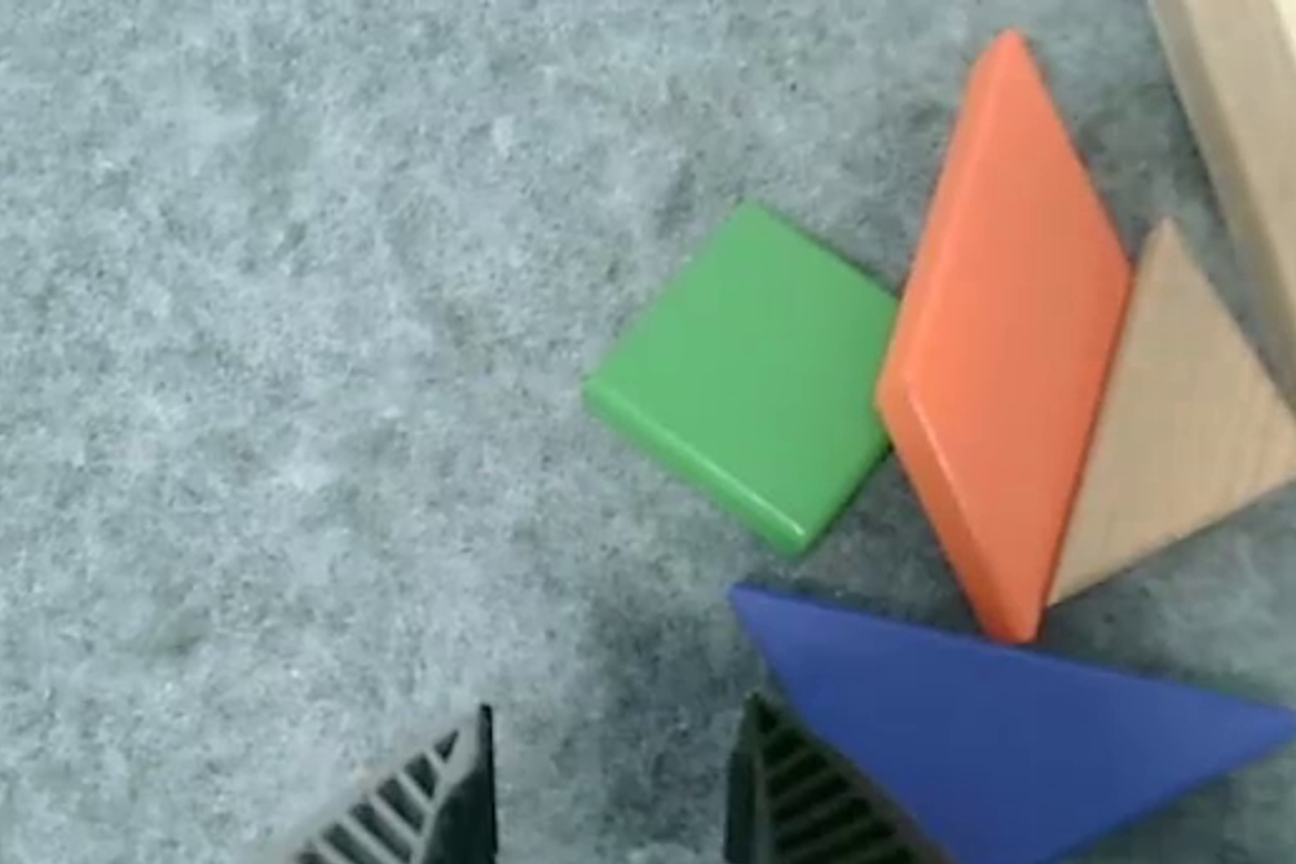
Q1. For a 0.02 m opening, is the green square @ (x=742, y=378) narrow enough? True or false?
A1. false

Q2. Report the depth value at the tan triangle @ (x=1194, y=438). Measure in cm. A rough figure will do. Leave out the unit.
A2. 12

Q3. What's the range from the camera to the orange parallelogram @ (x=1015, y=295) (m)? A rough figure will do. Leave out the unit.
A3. 0.12

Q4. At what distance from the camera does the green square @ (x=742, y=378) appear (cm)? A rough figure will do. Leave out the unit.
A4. 13

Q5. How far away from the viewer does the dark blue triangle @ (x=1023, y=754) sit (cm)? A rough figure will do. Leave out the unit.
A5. 12

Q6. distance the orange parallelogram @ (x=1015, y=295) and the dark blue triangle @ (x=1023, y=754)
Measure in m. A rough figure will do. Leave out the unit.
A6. 0.05

